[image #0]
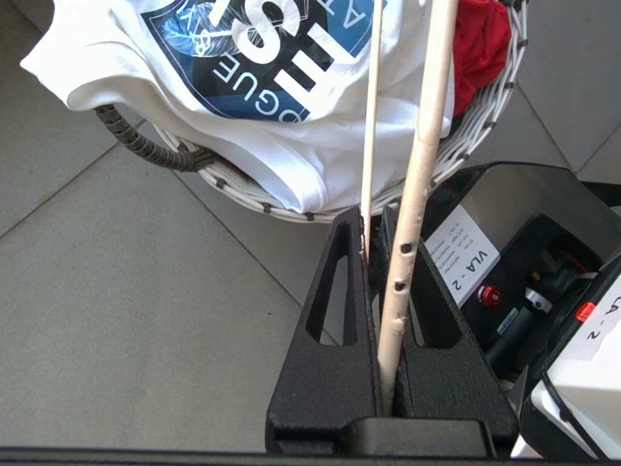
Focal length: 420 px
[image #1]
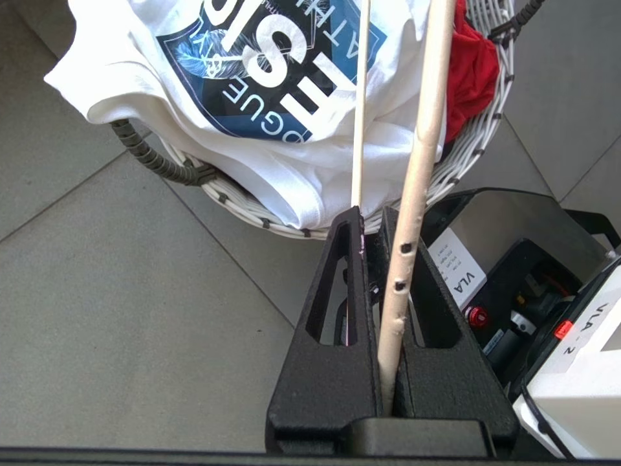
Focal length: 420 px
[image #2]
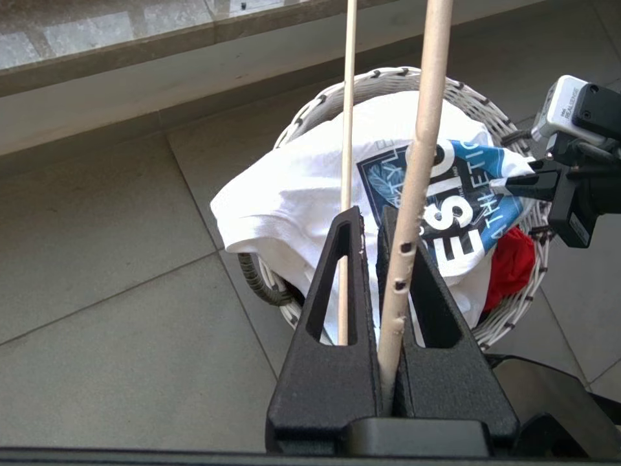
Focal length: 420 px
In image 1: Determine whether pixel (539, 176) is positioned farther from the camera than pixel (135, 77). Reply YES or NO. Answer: YES
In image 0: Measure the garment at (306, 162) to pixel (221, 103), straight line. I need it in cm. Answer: Close to 7.8 centimetres.
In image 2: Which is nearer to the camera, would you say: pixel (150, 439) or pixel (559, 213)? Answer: Looks like pixel (559, 213).
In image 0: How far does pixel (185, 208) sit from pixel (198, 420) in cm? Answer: It's about 33.5 centimetres.
